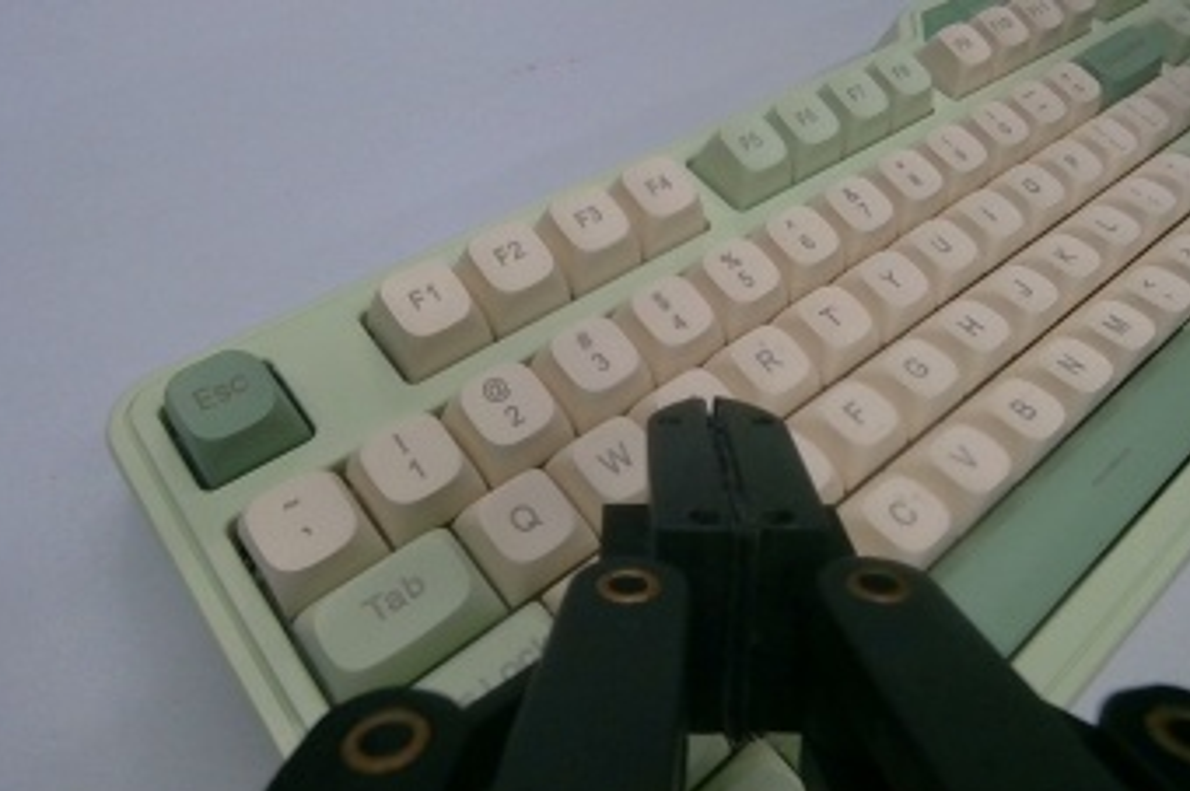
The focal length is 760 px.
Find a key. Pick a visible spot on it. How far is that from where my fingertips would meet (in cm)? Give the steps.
Where the fingertips would meet: at (695, 471), depth ≈ 11.4 cm
Key: at (306, 533), depth ≈ 11.5 cm
Ahead = object depth - fingertip depth = 11.5 - 11.4 = 0.1 cm
Right of the fingertips ≈ -5.9 cm
Down from the fingertips ≈ 1.0 cm
Straight-line distance = √(ahead² + right² + down²) = √(0.1² + (-5.9)² + 1.0²) = 6.0 cm
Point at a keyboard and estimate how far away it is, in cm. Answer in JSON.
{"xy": [1002, 253], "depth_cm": 17.7}
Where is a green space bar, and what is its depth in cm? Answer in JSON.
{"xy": [1023, 554], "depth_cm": 13.0}
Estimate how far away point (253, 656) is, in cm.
11.3
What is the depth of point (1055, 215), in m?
0.187
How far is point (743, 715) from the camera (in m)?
0.077
